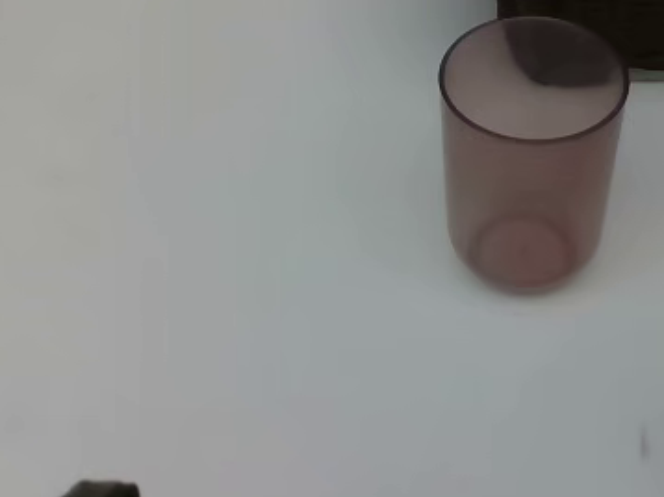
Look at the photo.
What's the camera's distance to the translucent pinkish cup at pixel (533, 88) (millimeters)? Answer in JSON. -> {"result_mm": 439}
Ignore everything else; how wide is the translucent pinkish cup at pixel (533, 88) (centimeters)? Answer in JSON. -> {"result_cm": 6.2}
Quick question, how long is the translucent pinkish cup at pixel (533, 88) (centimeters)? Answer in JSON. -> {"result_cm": 10.9}
